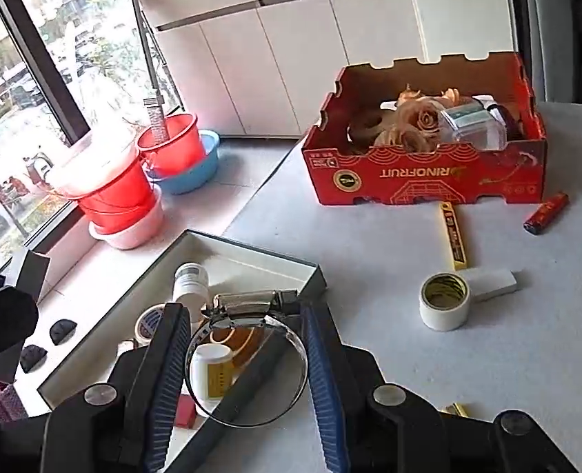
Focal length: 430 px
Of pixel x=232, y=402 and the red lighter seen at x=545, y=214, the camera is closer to pixel x=232, y=402.
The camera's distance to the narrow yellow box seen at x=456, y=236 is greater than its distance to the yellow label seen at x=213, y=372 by 9.9 cm.
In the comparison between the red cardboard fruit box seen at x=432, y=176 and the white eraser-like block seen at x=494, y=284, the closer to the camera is the white eraser-like block.
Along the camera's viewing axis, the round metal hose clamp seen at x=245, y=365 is 37.2 cm out.
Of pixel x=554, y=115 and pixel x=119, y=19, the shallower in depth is pixel x=554, y=115.
